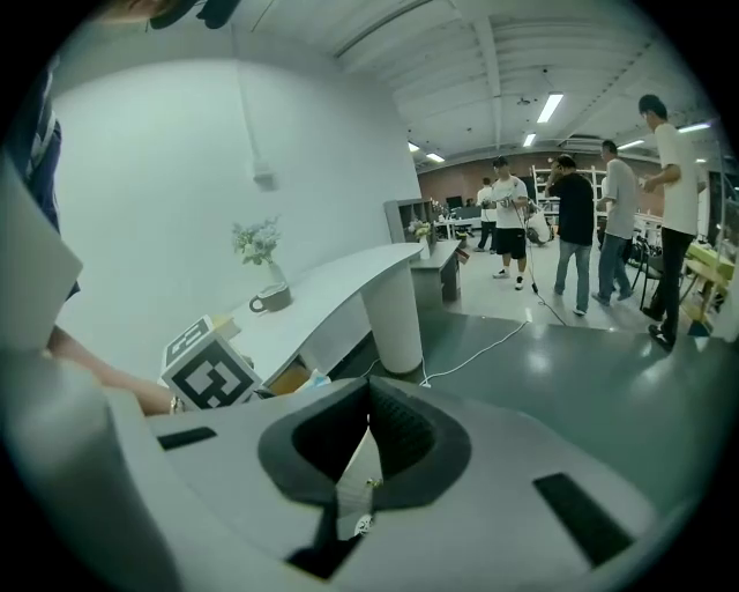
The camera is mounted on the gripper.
> Is the surface at <422, 145> nearer to the point the photo was taken from than the surface at <523, 306>?
no
> The surface at <513, 249> or the surface at <408, 354>, which one's closer?
the surface at <408, 354>
> Looking at this photo, would you say the surface at <493, 320> is nearer to the camera than the surface at <467, 192>?
yes
> From where this photo was taken, how far away is the surface at <378, 175> (feet)? Write numbers in words.
four feet
> how far the surface at <467, 192> from the surface at <523, 306>
Answer in feet. Write numbers in words.
fourteen feet
> Let me check the distance from the surface at <422, 145> to the surface at <513, 249>. Answer in feet. Write numbers in words.
twelve feet
